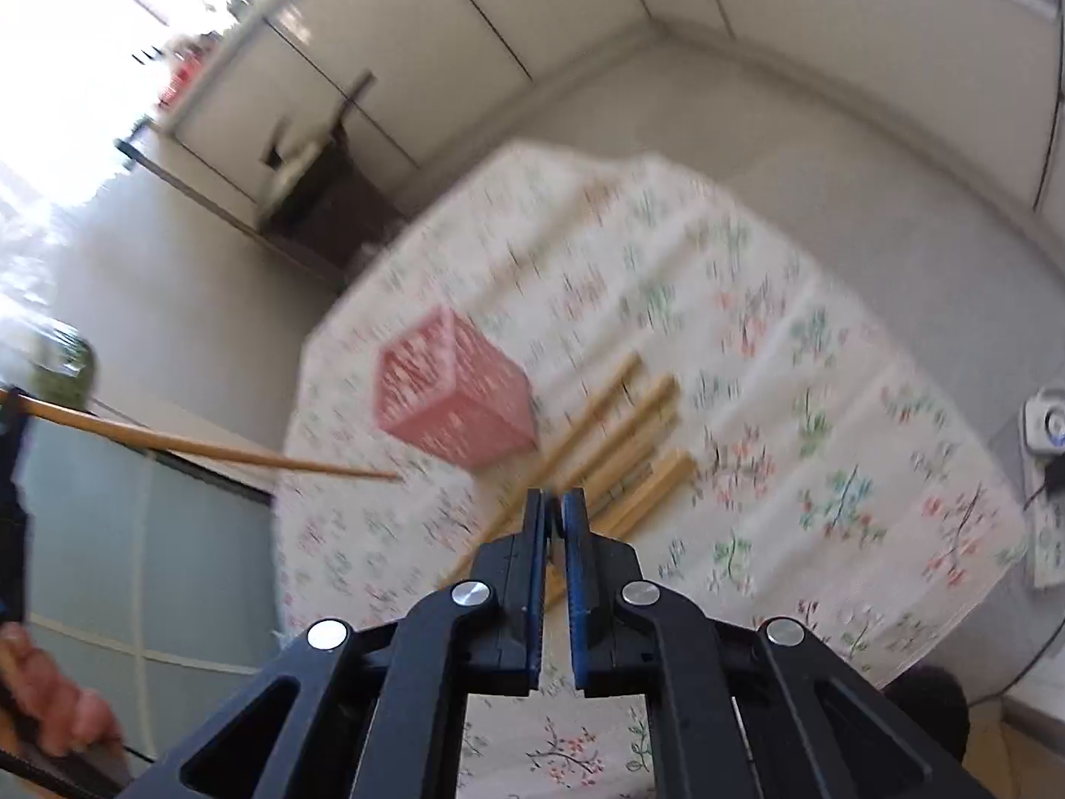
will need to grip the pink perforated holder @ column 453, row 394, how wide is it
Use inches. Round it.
Around 5 inches.
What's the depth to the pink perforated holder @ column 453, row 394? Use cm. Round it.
Around 26 centimeters.
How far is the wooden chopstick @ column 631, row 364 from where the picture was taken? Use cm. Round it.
Around 33 centimeters.
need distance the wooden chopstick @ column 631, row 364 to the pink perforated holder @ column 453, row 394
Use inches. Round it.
Around 5 inches.
